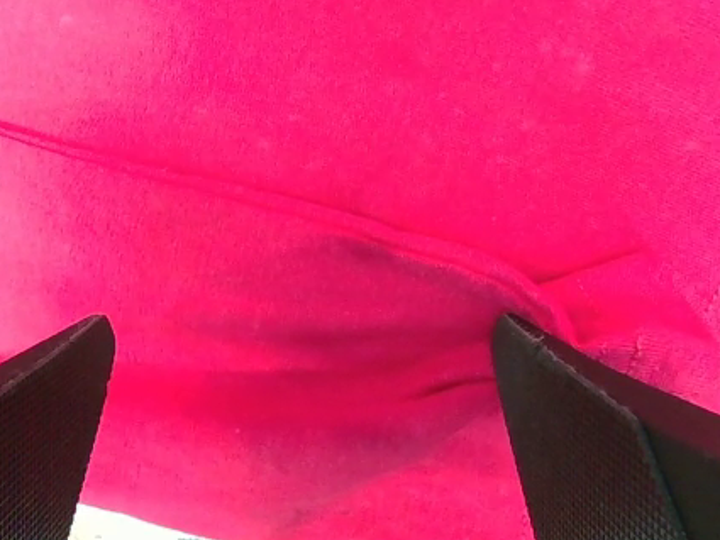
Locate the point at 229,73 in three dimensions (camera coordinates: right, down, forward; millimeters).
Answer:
(-28, -42, 139)

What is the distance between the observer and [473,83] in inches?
5.30

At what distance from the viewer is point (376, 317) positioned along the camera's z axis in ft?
0.513

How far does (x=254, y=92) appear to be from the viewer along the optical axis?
0.140m

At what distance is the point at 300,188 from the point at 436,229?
0.031 meters

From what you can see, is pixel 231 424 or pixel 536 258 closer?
pixel 536 258

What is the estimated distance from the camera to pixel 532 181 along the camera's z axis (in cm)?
14.2

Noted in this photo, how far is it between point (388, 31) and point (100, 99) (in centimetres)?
6.6

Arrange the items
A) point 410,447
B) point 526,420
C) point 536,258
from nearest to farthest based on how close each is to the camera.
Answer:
point 526,420 → point 536,258 → point 410,447

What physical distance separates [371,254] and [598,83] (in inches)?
2.28

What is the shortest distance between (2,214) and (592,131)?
139mm

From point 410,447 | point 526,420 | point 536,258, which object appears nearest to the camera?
point 526,420

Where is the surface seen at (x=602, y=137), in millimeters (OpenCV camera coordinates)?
(49, -27, 137)

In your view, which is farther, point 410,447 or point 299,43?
point 410,447

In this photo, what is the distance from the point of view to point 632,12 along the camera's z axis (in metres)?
0.126

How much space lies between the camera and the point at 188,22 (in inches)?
5.31

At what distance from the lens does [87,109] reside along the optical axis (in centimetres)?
14.6

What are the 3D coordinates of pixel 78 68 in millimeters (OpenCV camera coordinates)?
(-63, -45, 142)

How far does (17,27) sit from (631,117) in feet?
0.432

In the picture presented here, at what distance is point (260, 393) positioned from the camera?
0.564 ft

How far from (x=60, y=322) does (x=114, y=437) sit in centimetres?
3.4

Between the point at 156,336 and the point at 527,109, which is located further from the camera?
the point at 156,336

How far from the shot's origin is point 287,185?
14.8 cm
